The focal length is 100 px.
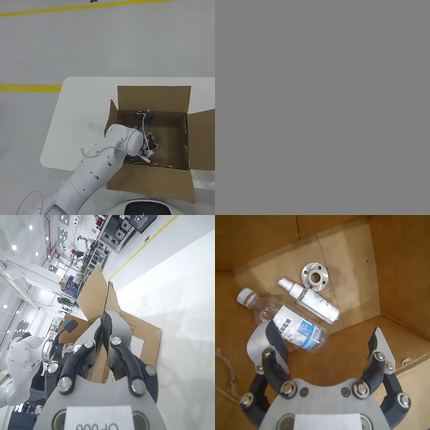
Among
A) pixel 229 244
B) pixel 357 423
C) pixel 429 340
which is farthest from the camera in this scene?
pixel 429 340

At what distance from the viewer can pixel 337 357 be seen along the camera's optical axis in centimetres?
19.4

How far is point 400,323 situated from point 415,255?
13.0 centimetres

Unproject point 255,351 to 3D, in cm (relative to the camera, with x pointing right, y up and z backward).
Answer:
(-6.0, -2.6, -8.7)

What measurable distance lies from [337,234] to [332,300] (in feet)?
0.428

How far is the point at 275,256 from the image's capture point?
183mm

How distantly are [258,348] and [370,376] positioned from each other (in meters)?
0.095

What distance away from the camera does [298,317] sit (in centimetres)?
19.3

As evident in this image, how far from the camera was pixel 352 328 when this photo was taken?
25.7cm

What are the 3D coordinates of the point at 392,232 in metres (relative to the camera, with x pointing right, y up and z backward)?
(0.118, 0.153, -0.145)

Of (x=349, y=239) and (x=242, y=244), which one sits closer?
(x=242, y=244)

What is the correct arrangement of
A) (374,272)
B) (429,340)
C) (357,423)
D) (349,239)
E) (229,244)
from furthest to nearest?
(374,272)
(349,239)
(429,340)
(229,244)
(357,423)

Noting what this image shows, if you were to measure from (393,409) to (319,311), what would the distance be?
0.183 metres

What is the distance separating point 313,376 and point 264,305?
159mm

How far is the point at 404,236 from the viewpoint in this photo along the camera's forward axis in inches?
5.11

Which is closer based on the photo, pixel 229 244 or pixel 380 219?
pixel 229 244

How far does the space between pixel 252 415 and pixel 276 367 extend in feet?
0.101

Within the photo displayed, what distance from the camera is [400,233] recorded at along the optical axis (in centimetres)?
13.4

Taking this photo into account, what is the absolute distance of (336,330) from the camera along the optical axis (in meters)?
0.264

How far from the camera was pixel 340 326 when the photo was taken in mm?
261

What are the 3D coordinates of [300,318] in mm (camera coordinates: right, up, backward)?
(-43, 7, -195)

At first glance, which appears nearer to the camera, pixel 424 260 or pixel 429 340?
pixel 424 260

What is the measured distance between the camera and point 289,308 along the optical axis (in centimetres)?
20.2
